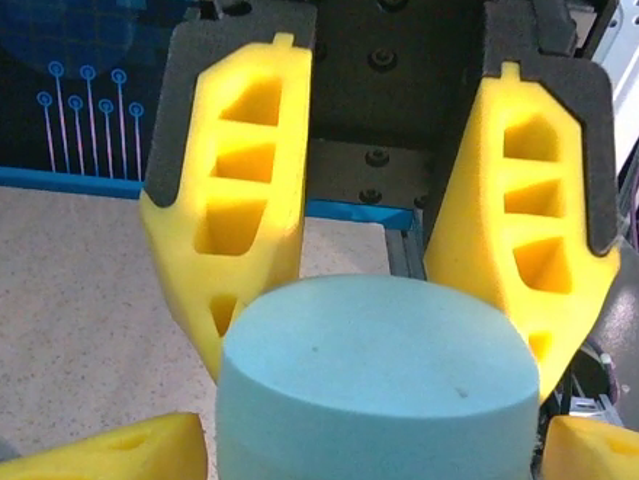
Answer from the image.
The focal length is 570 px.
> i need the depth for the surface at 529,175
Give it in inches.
3.8
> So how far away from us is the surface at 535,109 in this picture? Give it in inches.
4.0
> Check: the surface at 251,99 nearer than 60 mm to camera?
No
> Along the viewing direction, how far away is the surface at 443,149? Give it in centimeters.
13.6
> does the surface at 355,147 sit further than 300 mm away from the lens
No
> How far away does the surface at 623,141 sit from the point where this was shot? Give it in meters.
0.380
